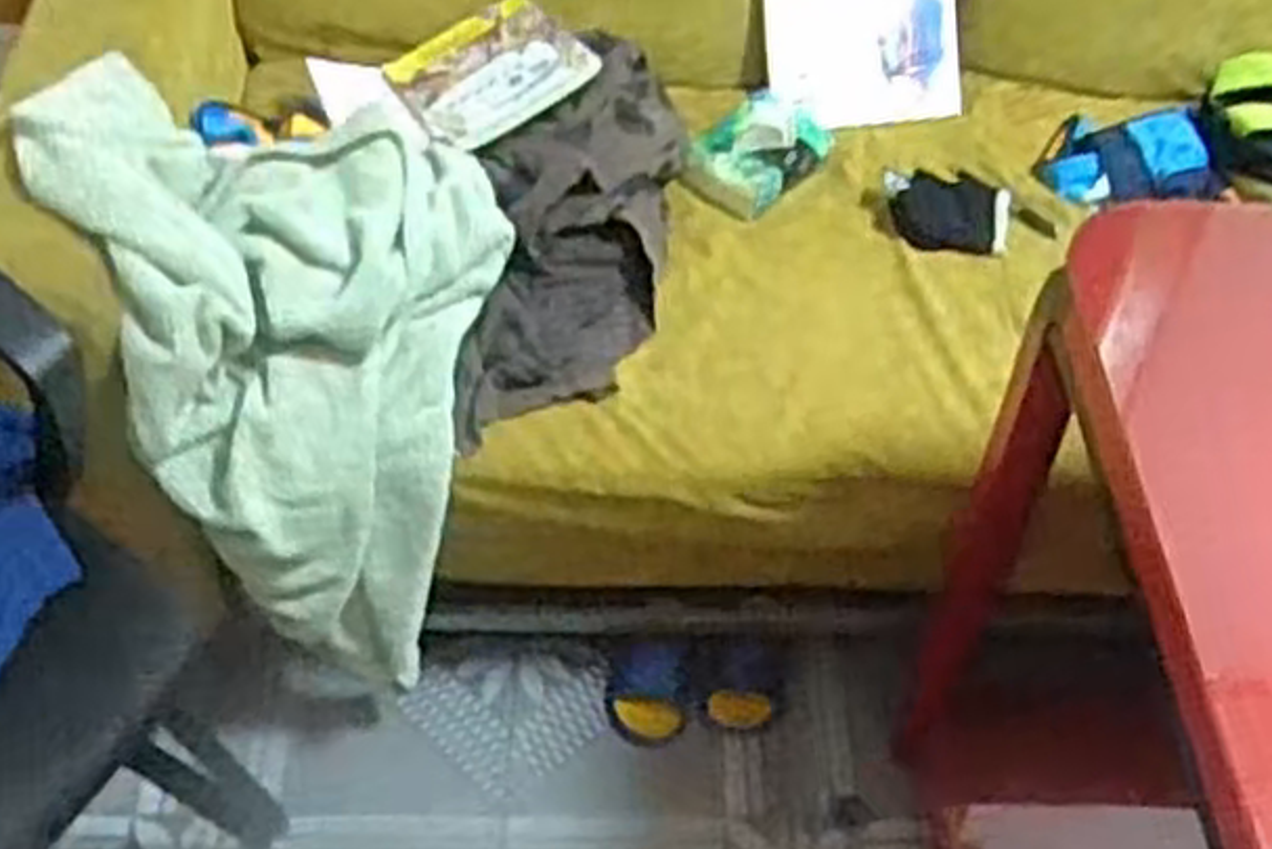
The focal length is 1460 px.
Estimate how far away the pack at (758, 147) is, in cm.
157.3
